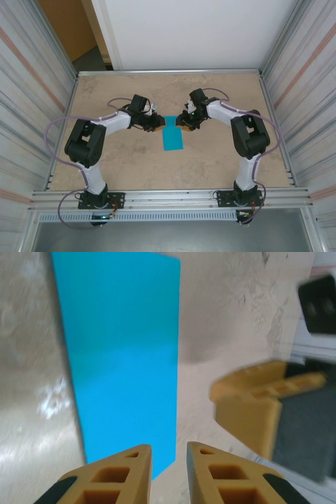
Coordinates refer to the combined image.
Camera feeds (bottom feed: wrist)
In the eye-in-hand camera, how far vertically is the sheet at pixel column 123, row 357 from the gripper's approach line?
up 0.022 metres
The sheet at pixel column 123, row 357 sits on which side of the fingers, left or right?
left
Would the gripper still be short of the sheet at pixel column 123, row 357 after advancing 0.1 metres in the direction it points? Reply YES or NO.
NO
